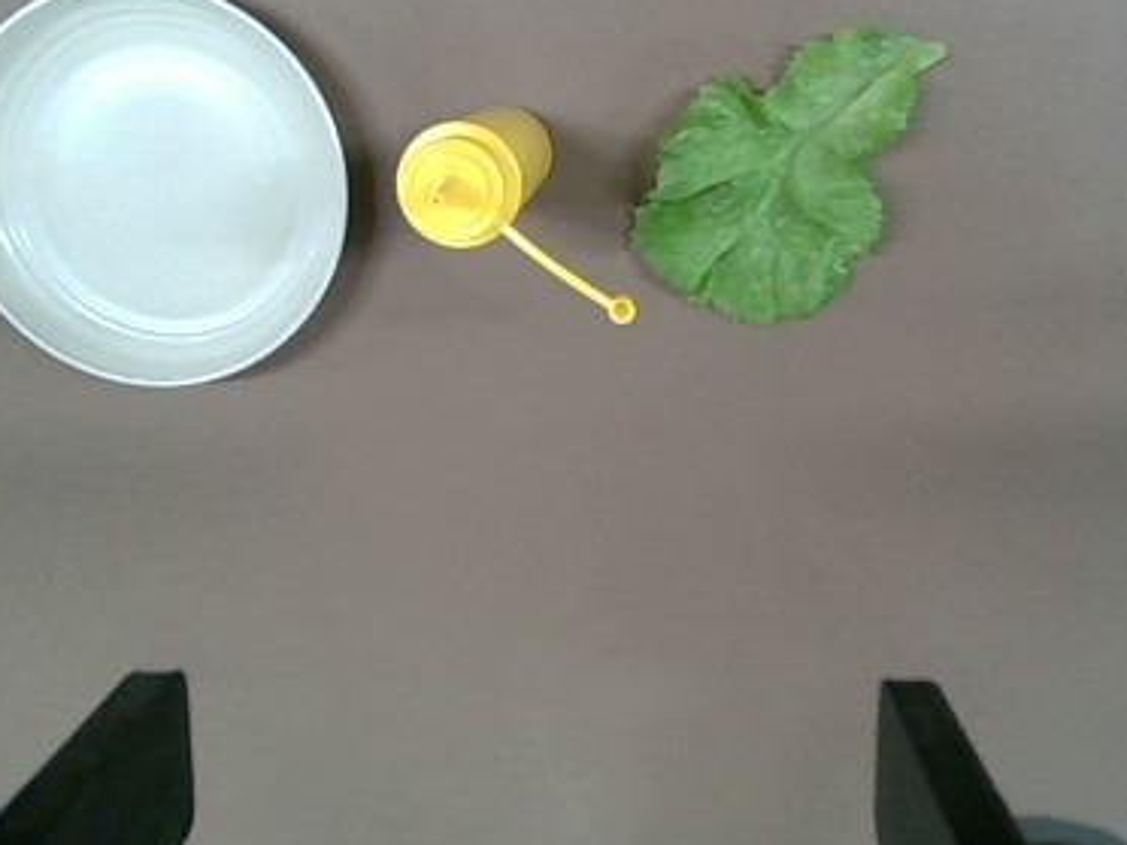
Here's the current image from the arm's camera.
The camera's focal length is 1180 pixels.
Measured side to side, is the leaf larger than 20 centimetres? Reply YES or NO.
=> NO
